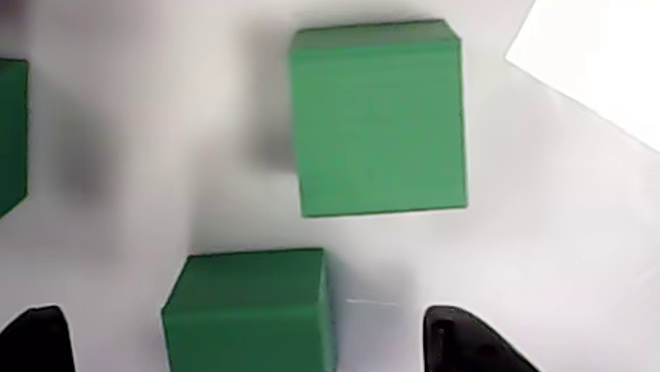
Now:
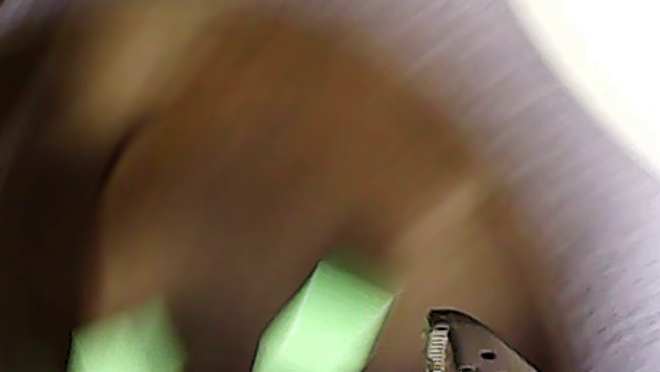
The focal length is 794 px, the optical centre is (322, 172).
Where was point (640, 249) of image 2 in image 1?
out of view
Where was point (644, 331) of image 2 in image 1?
out of view
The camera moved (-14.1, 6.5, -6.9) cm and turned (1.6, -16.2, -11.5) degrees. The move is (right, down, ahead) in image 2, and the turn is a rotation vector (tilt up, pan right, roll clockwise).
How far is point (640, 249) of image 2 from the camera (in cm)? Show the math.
Same point in image 1: out of view, so can't triangulate
Depth by eye ≈ 21.7 cm
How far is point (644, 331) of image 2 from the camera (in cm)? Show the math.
Same point in image 1: out of view, so can't triangulate
Depth by eye ≈ 21.9 cm
